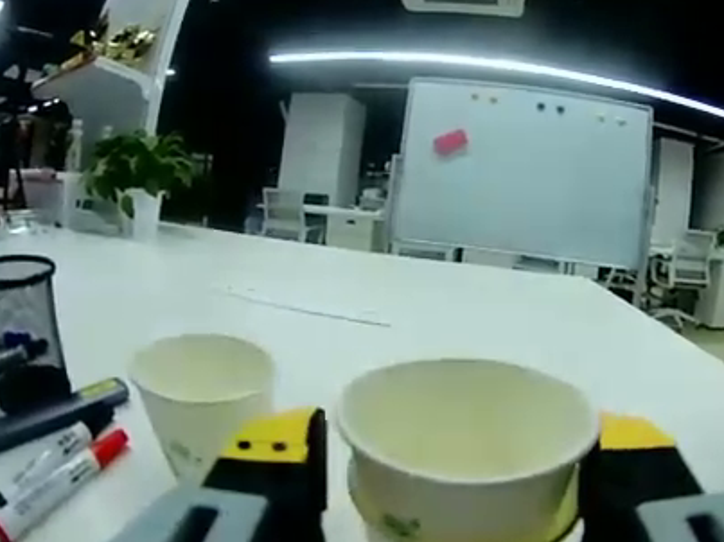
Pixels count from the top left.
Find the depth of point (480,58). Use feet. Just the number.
11.3

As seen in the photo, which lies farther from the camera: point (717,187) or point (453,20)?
point (717,187)

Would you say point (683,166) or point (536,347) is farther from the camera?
point (683,166)

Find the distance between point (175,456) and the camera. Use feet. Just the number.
0.5

